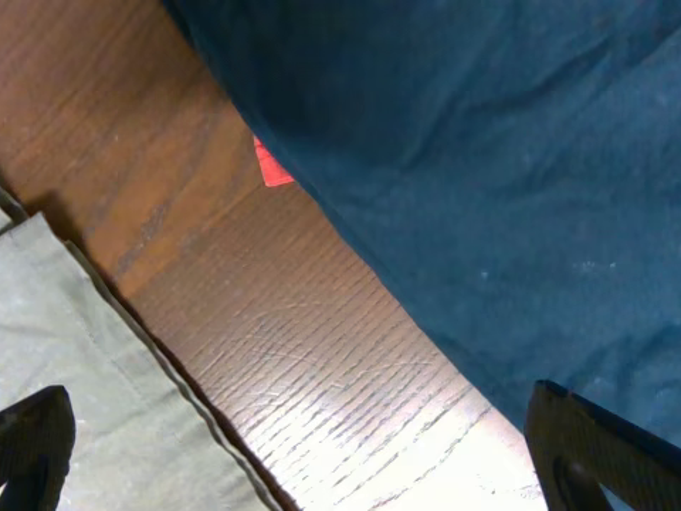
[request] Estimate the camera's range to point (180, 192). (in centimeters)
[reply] 21.0 cm
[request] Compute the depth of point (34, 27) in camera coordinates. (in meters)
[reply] 0.196 m
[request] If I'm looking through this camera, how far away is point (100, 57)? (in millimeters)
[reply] 200 mm
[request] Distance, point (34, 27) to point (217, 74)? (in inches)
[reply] 3.5 in
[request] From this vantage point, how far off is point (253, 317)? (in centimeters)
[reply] 22.0 cm
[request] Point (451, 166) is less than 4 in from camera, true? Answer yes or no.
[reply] no
